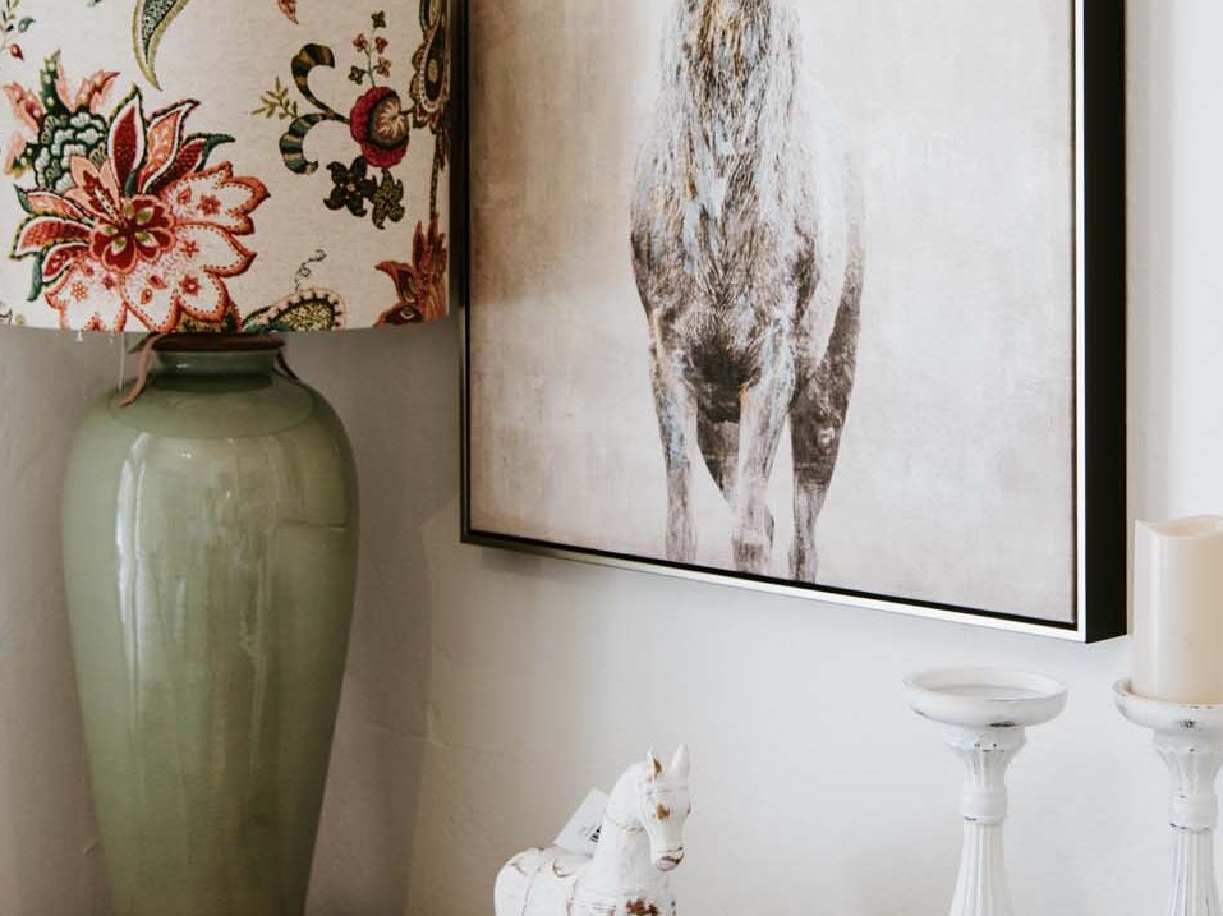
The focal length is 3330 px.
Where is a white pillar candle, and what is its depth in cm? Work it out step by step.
Position in the image: (1194, 611)
Opposite edges: (1194, 515), (1194, 702)
Size in the image = 702 - 515 = 187 px
Real size ≈ 11.4 cm
Distance from the camera = focal length * real size / size in the image = 3330 * 11.4 / 187 = 203.0 cm
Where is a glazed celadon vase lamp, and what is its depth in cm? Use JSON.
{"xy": [210, 442], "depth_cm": 239.0}
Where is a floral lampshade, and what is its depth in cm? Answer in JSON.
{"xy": [210, 133], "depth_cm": 229.7}
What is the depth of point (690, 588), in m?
2.414
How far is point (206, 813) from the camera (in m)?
2.407
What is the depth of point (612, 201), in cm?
241.4
